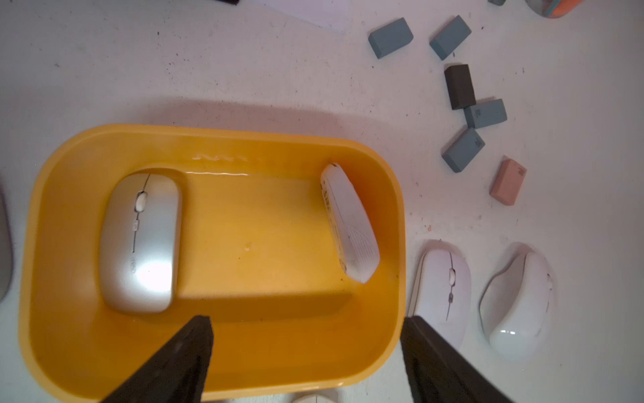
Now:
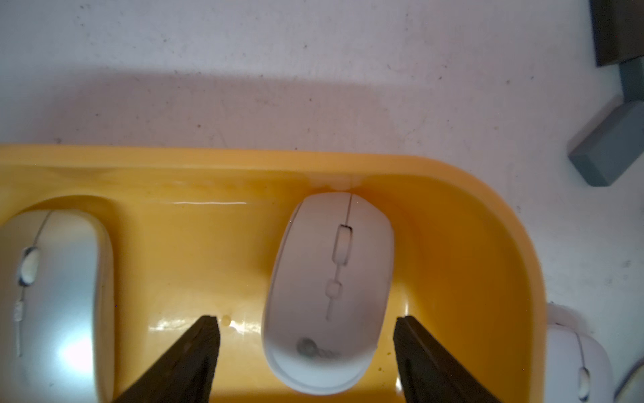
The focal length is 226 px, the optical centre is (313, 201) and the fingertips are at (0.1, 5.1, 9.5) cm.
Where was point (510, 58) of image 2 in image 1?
[407, 103]
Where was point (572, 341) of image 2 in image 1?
[446, 255]
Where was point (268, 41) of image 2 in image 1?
[275, 87]
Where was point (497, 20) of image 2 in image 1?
[399, 83]
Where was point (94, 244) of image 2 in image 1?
[176, 194]
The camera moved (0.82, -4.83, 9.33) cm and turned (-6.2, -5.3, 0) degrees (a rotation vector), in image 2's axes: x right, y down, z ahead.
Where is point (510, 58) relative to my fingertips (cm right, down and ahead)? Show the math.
In image 1: (407, 103)
Lens distortion: small
Without the rotation = (407, 103) rotated by (6.2, 5.3, 0) degrees = (439, 67)
Shift in x = 439 - 510 = -71 px
Pixels from centre = 439 - 313 = 126 px
Depth = (focal length * move right - pixels from centre * move ahead) / shift = (226 * 0.82 - 126 * 9.33) / (-71) = (185.32 - 1175.58) / (-71) = -990.26 / (-71) = 13.9 cm
Right of the camera: about 12.2 cm
Down from the camera: about -8.2 cm
From the fingertips = (right, down, depth) - fingertips = (12.2, -8.2, 13.9) - (0.1, 5.1, 9.5) = (12.1, -13.3, 4.4) cm
If I closed now, would that point be between the fingertips? no
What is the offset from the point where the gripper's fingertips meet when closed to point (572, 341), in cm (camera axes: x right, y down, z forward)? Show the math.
In image 1: (446, 255)
Lens distortion: small
Without the rotation = (446, 255) rotated by (6.2, 5.3, 0) degrees = (473, 232)
Shift in y = 232 - 341 = -109 px
Pixels from centre = 232 - 201 = 31 px
Depth = (focal length * move down - pixels from centre * move ahead) / shift = (226 * (-4.83) - 31 * 9.33) / (-109) = (-1091.58 - 289.23) / (-109) = -1380.81 / (-109) = 12.7 cm
Right of the camera: about 14.6 cm
Down from the camera: about 7.4 cm
From the fingertips = (right, down, depth) - fingertips = (14.6, 7.4, 12.7) - (0.1, 5.1, 9.5) = (14.5, 2.3, 3.2) cm
If I closed now, would that point be between the fingertips? no
